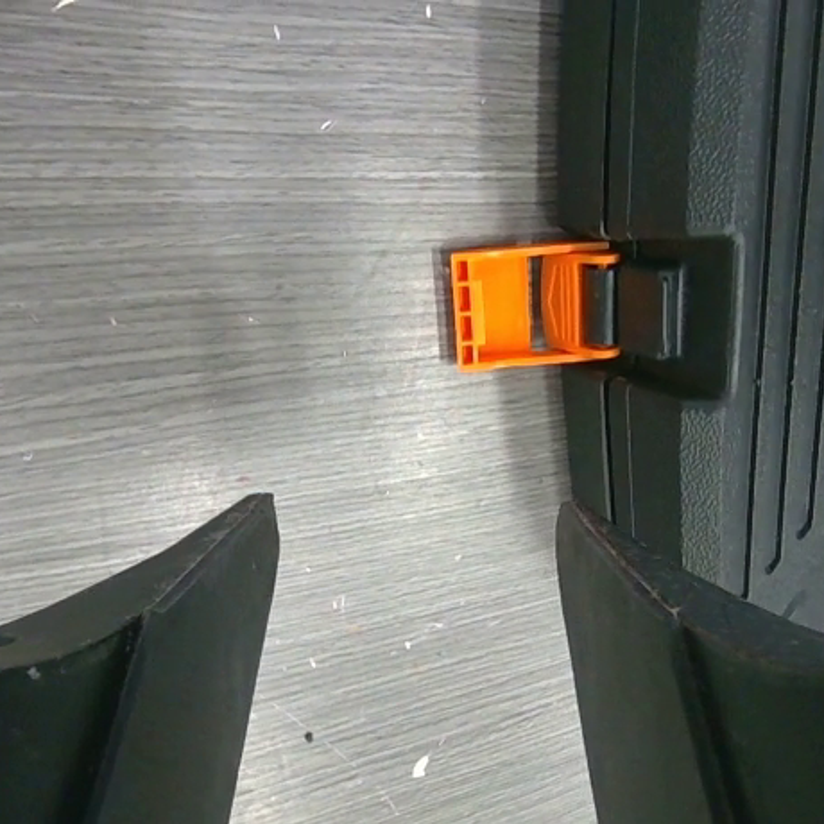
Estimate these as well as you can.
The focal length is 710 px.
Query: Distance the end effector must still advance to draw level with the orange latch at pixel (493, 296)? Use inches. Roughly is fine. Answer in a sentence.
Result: Counting only the direction the gripper points, the orange latch at pixel (493, 296) is ahead of the jaw tips by 3 in.
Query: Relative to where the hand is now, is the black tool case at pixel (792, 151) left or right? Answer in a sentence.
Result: To line up with the black tool case at pixel (792, 151), the gripper must shift right.
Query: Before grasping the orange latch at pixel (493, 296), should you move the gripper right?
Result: Yep
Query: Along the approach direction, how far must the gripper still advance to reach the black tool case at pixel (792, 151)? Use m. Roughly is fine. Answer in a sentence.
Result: The axial distance from the jaws to the black tool case at pixel (792, 151) is 0.08 m.
